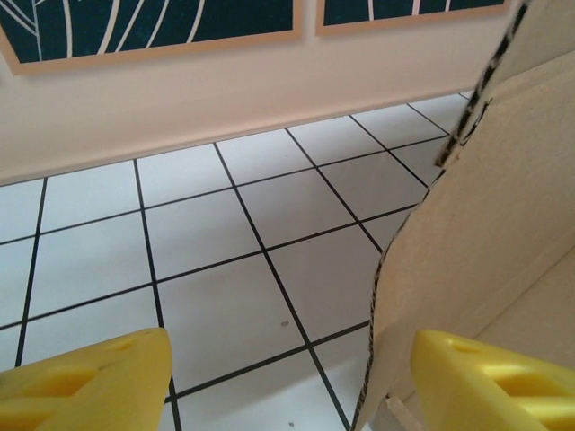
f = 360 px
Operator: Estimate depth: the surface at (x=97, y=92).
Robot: The surface at (x=97, y=92) sits 0.408 metres from the camera.
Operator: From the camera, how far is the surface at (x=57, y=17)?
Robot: The picture puts the surface at (x=57, y=17) at a depth of 0.354 metres.
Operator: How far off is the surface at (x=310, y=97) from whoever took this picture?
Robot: The camera's distance to the surface at (x=310, y=97) comes out to 0.513 metres.
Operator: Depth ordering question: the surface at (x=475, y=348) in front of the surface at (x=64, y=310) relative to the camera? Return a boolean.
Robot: true
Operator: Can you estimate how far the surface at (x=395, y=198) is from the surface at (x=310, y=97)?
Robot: A string stretched from the surface at (x=310, y=97) to the surface at (x=395, y=198) would measure 0.219 metres.
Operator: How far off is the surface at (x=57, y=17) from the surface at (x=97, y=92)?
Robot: The surface at (x=97, y=92) and the surface at (x=57, y=17) sit about 0.079 metres from each other.
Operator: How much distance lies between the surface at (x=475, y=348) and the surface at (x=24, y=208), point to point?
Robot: The 3D distance between the surface at (x=475, y=348) and the surface at (x=24, y=208) comes to 0.433 metres.
